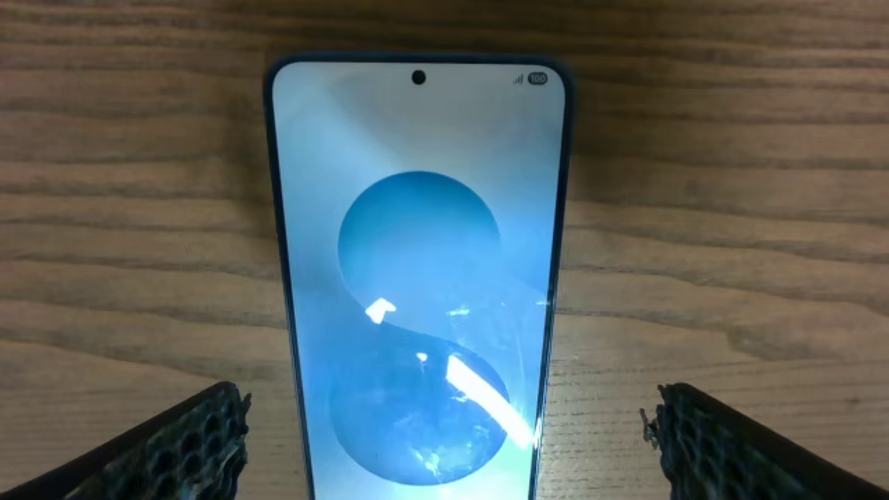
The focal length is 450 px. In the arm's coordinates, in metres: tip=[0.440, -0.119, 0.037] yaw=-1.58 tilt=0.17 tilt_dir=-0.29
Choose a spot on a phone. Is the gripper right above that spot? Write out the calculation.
Phone: at (421, 139)
Where the gripper would land: (438, 333)
Gap right in the image: about -0.004 m
Gap up in the image: about 0.054 m
Image right, in the arm's axes = (cos(yaw), sin(yaw)) = (cos(-1.58), sin(-1.58)) = (-0.009, -1.000)
Image up, in the arm's axes = (-sin(yaw), cos(yaw)) = (1.000, -0.009)
Move = gap right * image right + gap up * image up = -0.004 * (-0.009, -1.000) + 0.054 * (1.000, -0.009) = (0.054, 0.004) m
New position = tip + move = (0.440, -0.119) + (0.054, 0.004) = (0.494, -0.115) m
Length of the move = sqrt(0.054^2 + 0.004^2) = 0.054 m
Lined up (within 0.02 m)? 0.054 >= 0.02, so no
